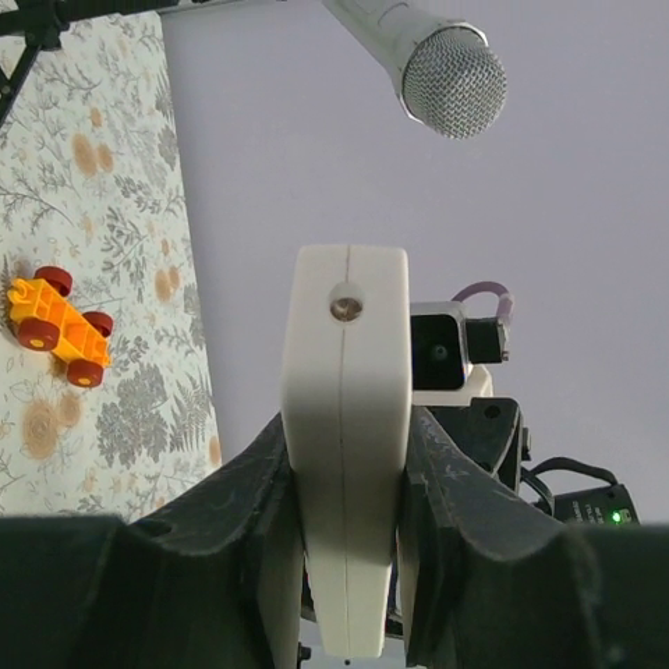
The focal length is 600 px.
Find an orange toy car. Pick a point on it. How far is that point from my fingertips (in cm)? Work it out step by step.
Where the fingertips would meet: pixel (359, 416), depth ≈ 14.9 cm
Orange toy car: pixel (67, 333), depth ≈ 47.3 cm
Ahead = object depth - fingertip depth = 47.3 - 14.9 = 32.4 cm
Right of the fingertips ≈ -23.6 cm
Down from the fingertips ≈ -2.4 cm
Straight-line distance = √(ahead² + right² + down²) = √(32.4² + (-23.6)² + (-2.4)²) = 40.2 cm
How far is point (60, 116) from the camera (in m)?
0.530
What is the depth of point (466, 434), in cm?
25.6
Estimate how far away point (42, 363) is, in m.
0.464
